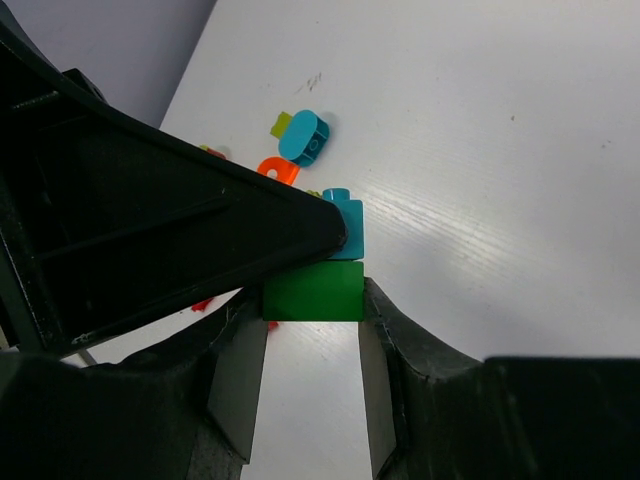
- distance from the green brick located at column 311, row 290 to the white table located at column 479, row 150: 31.9 cm
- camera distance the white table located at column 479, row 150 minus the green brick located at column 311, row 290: 25.8 cm
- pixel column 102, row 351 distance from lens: 61.9 cm
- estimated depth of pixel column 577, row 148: 34.8 cm
